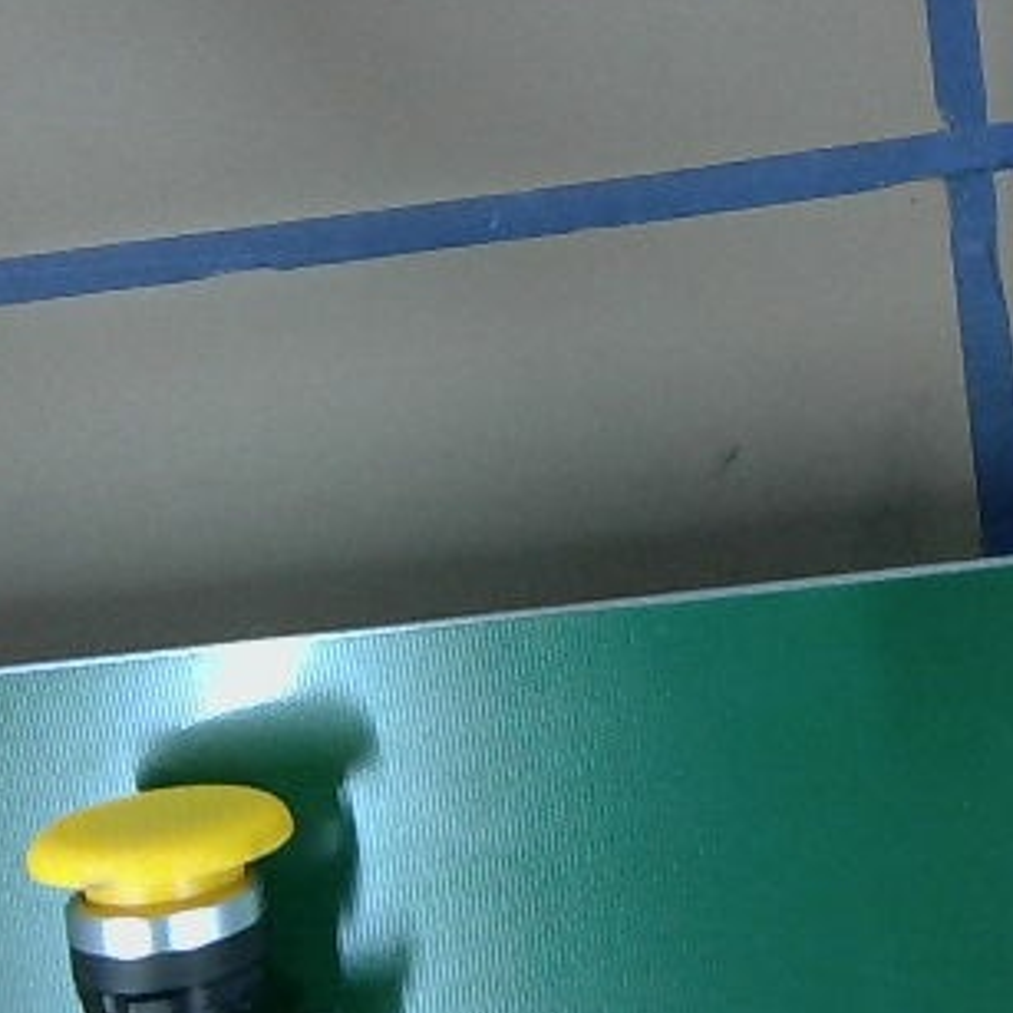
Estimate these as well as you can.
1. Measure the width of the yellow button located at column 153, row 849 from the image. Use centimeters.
Looks like 1.9 cm.
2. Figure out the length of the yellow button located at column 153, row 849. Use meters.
Roughly 0.042 m at its longest.
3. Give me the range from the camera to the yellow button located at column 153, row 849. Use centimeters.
24.5 cm.
